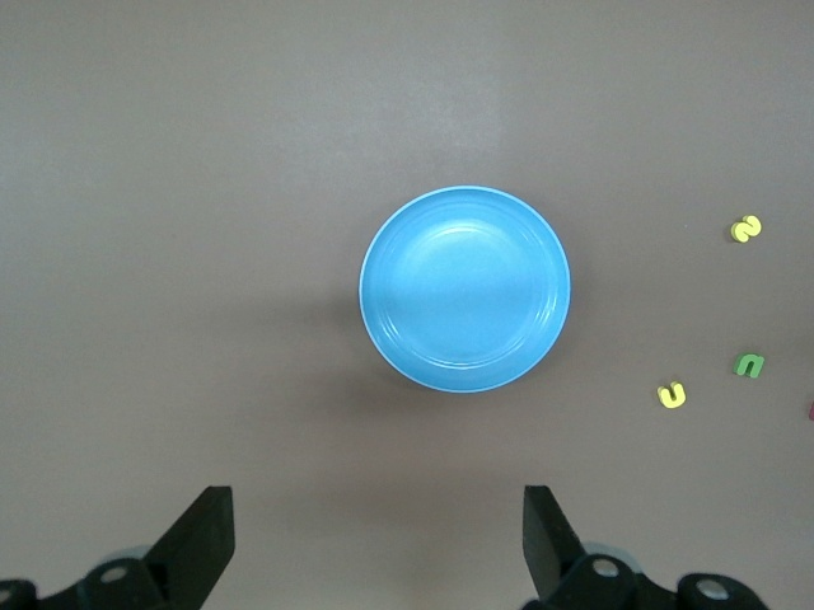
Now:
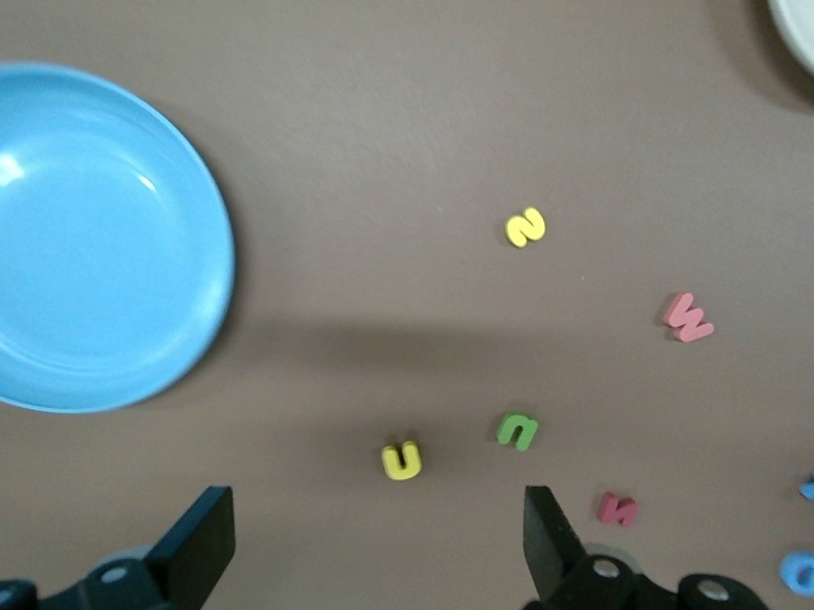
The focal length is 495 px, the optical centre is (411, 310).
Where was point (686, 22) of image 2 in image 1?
out of view
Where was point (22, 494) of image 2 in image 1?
[435, 447]
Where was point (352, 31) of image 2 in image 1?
[622, 120]
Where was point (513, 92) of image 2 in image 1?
[732, 138]
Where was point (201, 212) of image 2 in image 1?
[541, 255]
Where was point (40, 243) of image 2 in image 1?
[440, 290]
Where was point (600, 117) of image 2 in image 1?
[796, 143]
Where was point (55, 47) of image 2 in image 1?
[439, 168]
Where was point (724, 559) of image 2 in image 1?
out of view
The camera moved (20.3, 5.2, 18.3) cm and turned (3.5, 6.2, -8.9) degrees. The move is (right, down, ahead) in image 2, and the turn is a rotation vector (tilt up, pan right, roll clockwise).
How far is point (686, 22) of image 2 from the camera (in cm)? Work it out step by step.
Same point in image 1: out of view, so can't triangulate
Depth by eye ≈ 31.2 cm
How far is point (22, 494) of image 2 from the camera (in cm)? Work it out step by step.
Same point in image 1: (435, 447)
Lens distortion: small
Without the rotation = (435, 447) rotated by (-3.5, -6.2, 8.9) degrees = (357, 478)
Shift in x = 357 − 22 = 335 px
Pixels from centre = 357 − 411 = -54 px
Depth = (focal length × move right − pixels from centre × move ahead) ÷ shift = (495 × 20.3 − (-54) × 18.3) ÷ 335 = (10048.5 − (-988.2)) ÷ 335 = 11036.7 ÷ 335 = 32.9 cm
